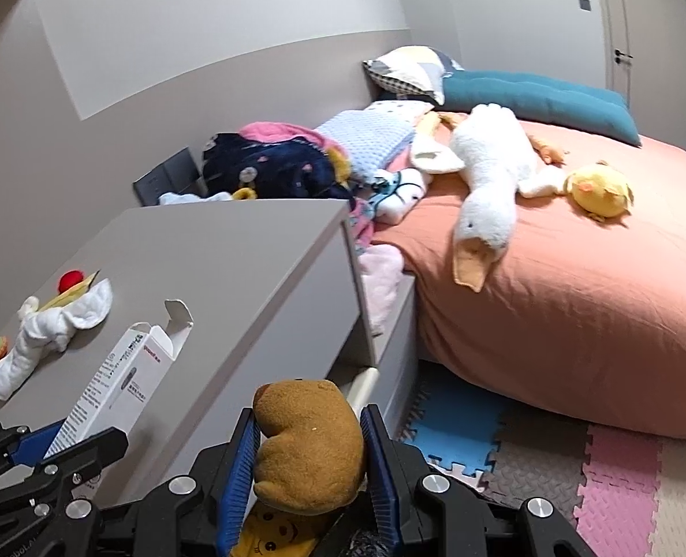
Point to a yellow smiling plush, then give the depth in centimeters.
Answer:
(275, 553), 61.7 centimeters

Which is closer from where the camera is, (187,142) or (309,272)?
(309,272)

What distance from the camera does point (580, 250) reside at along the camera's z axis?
0.708 metres

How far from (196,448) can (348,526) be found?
1.870 ft

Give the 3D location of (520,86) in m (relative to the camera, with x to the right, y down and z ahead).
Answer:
(0.915, -1.010, 1.457)

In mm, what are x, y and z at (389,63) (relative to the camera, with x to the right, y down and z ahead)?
(259, -1112, 1574)

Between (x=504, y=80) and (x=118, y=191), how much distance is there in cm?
183.0

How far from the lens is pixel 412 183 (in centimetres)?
92.0

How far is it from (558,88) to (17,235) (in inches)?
86.31

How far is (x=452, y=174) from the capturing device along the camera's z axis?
1.022m

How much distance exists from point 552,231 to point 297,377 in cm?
74.0

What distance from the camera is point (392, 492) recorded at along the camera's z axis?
72 millimetres

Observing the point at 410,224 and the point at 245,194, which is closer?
the point at 245,194

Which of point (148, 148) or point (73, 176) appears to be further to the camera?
point (148, 148)

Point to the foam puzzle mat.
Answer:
(627, 507)

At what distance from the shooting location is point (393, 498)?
0.070 metres

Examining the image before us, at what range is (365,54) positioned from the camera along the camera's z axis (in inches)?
61.49

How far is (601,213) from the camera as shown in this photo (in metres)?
0.791

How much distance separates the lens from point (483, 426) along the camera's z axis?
890 millimetres
